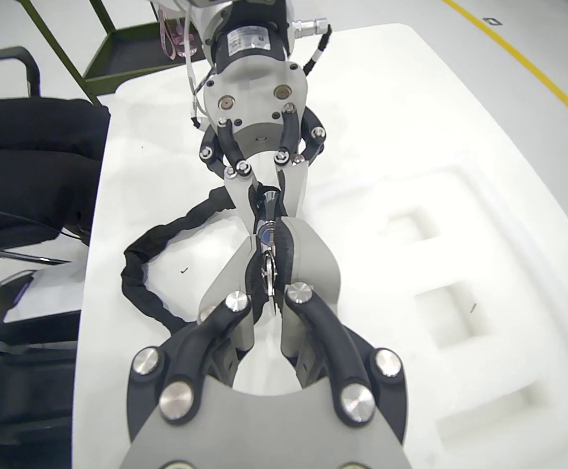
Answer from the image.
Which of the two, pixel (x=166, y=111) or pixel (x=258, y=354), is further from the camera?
pixel (x=166, y=111)
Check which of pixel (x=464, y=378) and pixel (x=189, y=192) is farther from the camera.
pixel (x=189, y=192)
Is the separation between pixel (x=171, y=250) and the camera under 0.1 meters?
no
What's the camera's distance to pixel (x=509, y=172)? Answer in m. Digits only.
0.302
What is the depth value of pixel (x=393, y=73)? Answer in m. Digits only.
0.396
